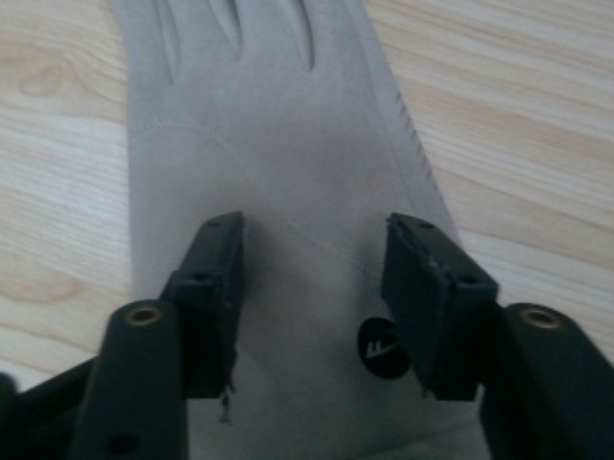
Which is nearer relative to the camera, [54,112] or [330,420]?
[330,420]

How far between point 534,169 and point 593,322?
1.91 inches

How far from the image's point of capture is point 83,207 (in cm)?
11.5

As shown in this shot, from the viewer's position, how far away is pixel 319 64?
134 millimetres

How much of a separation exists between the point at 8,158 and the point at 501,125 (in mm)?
157

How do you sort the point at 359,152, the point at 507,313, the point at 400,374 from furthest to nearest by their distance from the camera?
1. the point at 359,152
2. the point at 400,374
3. the point at 507,313

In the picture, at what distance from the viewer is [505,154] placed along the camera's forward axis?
13.9 centimetres

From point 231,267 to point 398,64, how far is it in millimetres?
107

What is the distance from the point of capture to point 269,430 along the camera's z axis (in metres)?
0.087

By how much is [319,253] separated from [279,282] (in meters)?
0.012

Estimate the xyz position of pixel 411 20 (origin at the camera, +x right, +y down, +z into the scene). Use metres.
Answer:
(0.039, -0.079, 0.159)

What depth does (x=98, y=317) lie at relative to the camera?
0.104 meters

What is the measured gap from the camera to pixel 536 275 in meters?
0.123

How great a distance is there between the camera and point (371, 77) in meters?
0.137

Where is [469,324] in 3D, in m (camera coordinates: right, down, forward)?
(0.027, 0.016, 0.071)

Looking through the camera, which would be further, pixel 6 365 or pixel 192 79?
pixel 192 79

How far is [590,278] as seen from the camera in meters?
0.125

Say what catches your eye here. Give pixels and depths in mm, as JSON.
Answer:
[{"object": "glove", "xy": [271, 123], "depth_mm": 114}, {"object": "small round black tag", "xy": [384, 349], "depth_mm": 95}]
